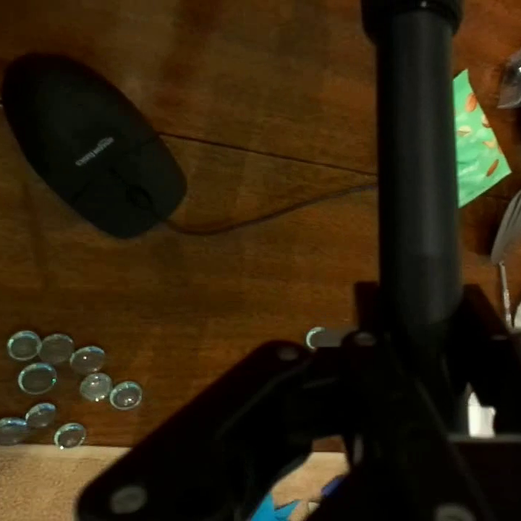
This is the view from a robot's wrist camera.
Q1. To line the green packet seen at (483, 168) up vertically with the black mouse in the picture, must the green packet seen at (483, 168) slide to the right?
A1. No.

Q2. If the arms must not cross, with one working from the image's left and the other from its right, which object goes to the right arm, the black mouse or the green packet seen at (483, 168)?
A2. The green packet.

Q3. In a re-render with exponential distance fog, which would show weaker contrast, the green packet seen at (483, 168) or the black mouse?
A3. The green packet.

